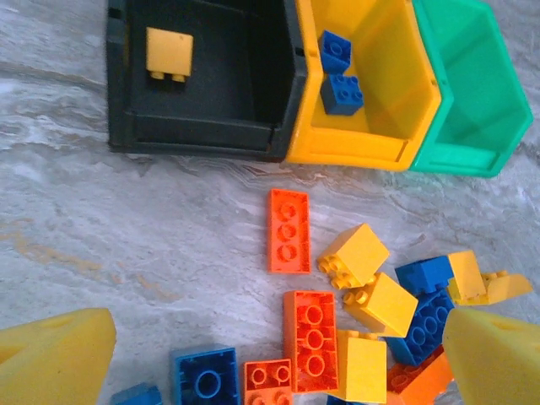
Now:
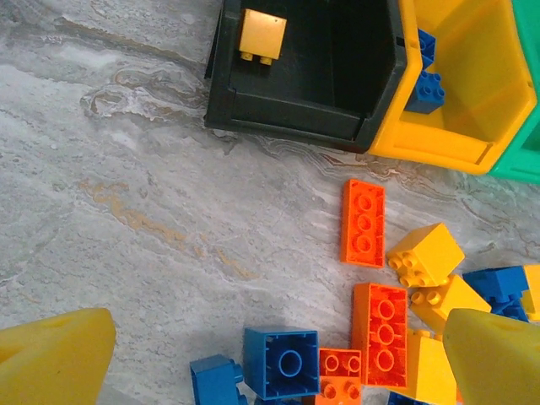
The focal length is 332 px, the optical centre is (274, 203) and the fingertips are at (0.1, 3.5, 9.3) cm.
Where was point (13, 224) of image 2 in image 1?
out of view
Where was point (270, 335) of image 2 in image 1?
[184, 358]
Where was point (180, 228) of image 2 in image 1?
[95, 257]
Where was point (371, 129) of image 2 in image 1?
[283, 138]
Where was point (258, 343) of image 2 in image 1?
[175, 368]
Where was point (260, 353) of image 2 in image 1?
[176, 377]
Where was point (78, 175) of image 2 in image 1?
out of view
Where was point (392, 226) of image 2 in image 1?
[321, 230]
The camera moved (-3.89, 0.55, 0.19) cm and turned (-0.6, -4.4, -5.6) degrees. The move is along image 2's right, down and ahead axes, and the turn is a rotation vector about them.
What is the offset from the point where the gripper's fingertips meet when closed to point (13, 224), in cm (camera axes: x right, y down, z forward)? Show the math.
Same point in image 1: out of view, so can't triangulate
Estimated depth ≈ 18.4 cm
Right of the camera = (x − centre x) × depth ÷ focal length = (13 − 274) × 18.4 ÷ 332 = -14.5 cm
Down from the camera = (y − centre y) × depth ÷ focal length = (224 − 203) × 18.4 ÷ 332 = 1.2 cm
Offset = (right, down, depth) − fingertips = (-14.5, 1.2, 18.4) − (0.1, 3.5, 9.3) = (-14.6, -2.3, 9.1) cm
Between the fingers? no
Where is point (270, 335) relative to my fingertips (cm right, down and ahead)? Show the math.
Same point in image 1: (184, 358)
Lens distortion: small
With the camera's turn undone = (184, 358) rotated by (0.6, 4.4, 5.6) degrees = (197, 343)
Shift in x = 197 − 270 = -73 px
Pixels from centre = 197 − 274 = -77 px
Depth = (focal length × move right − pixels from centre × move ahead) ÷ shift = (332 × (-3.89) − (-77) × 0.19) ÷ (-73) = (-1291.48 − (-14.63)) ÷ (-73) = -1276.85 ÷ (-73) = 17.5 cm
Right of the camera = (x − centre x) × depth ÷ focal length = (270 − 274) × 17.5 ÷ 332 = -0.2 cm
Down from the camera = (y − centre y) × depth ÷ focal length = (335 − 203) × 17.5 ÷ 332 = 7.0 cm
Offset = (right, down, depth) − fingertips = (-0.2, 7.0, 17.5) − (0.1, 3.5, 9.3) = (-0.3, 3.5, 8.2) cm
Between the fingers? no
